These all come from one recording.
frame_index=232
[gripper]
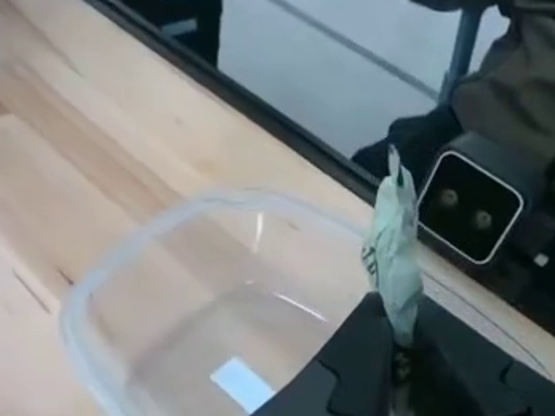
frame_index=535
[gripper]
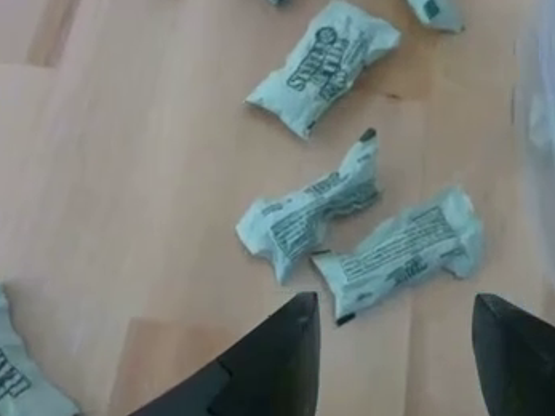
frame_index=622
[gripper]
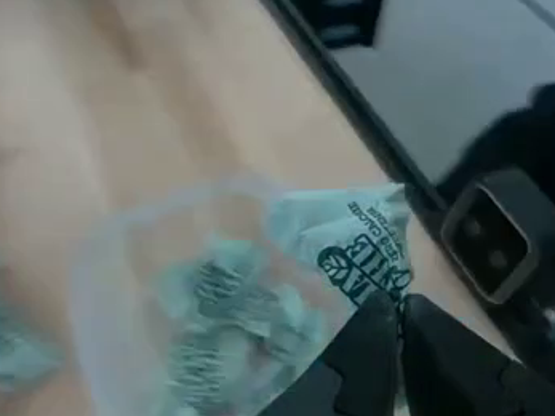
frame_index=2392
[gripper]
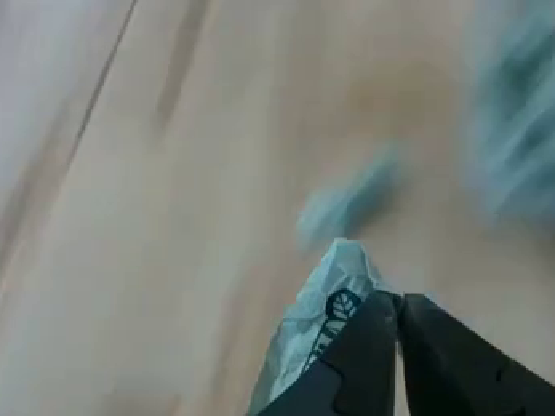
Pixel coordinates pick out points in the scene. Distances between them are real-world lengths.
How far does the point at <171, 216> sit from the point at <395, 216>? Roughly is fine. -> The distance separating the point at <395, 216> and the point at <171, 216> is roughly 4 in.
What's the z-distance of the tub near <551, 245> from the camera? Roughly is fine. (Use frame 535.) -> As far as I can tell, the tub near <551, 245> is 7 in from the camera.
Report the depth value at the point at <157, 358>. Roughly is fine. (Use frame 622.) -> The camera is separated from the point at <157, 358> by 8 in.
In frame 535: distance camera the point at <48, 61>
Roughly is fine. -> From where the picture was taken, the point at <48, 61> is about 8 in away.
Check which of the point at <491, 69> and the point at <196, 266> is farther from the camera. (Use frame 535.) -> Of the point at <491, 69> and the point at <196, 266>, the one with the larger depth is the point at <491, 69>.
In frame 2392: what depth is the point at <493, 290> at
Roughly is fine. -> The camera sees the point at <493, 290> at a depth of 8 in.
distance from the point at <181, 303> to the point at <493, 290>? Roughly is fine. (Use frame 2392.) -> The Euclidean distance from the point at <181, 303> to the point at <493, 290> measures 5 in.
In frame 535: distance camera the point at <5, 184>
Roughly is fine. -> Along the camera's viewing axis, the point at <5, 184> is 7 in out.
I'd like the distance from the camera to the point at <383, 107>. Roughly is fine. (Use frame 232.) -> The photo places the point at <383, 107> at a depth of 78 in.
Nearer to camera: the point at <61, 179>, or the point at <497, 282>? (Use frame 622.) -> In the comparison between the point at <61, 179> and the point at <497, 282>, the closer to the camera is the point at <497, 282>.
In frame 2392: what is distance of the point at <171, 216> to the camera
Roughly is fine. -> The point at <171, 216> sits 9 in from the camera.
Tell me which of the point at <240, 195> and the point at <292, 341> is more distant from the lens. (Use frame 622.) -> Of the point at <240, 195> and the point at <292, 341>, the one with the larger depth is the point at <240, 195>.
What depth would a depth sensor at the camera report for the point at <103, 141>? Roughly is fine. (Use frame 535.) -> The camera's distance to the point at <103, 141> comes out to 7 in.
